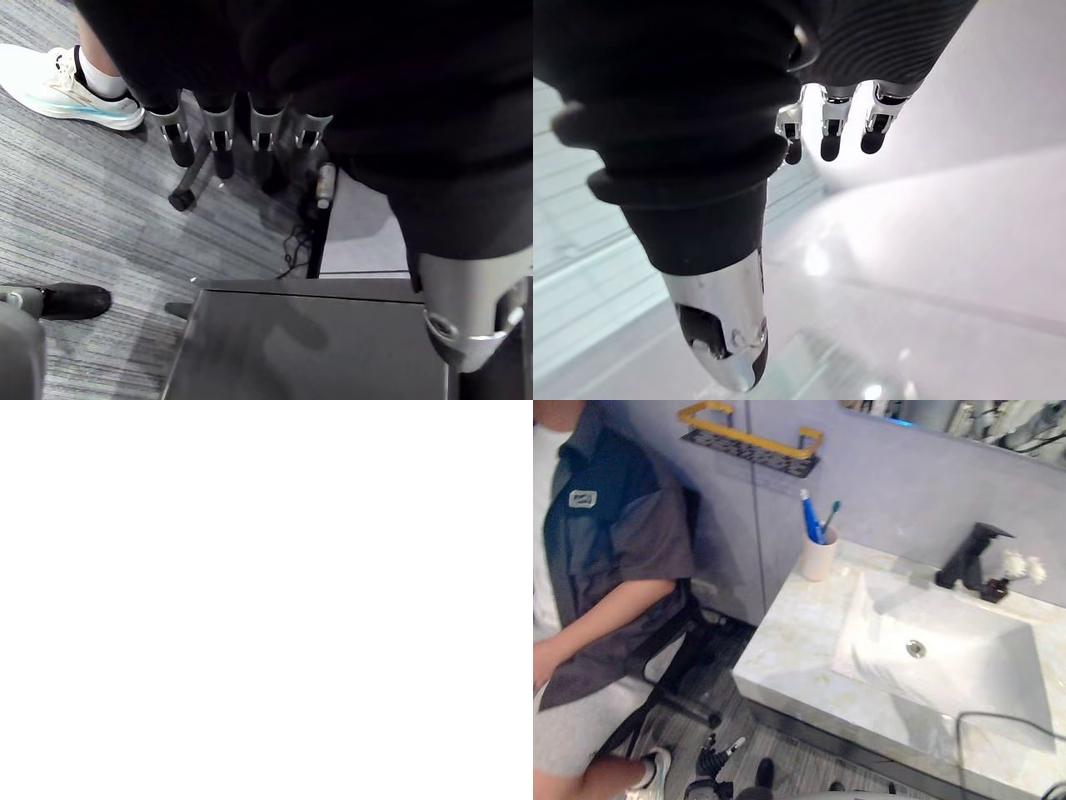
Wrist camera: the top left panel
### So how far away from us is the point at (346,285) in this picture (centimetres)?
25.4 cm

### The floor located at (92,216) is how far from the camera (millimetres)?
533 mm

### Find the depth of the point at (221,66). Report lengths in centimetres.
6.4 cm

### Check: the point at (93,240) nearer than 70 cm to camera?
yep

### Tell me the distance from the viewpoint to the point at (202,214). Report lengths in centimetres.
67.3 cm

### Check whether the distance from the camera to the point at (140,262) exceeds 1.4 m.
nope

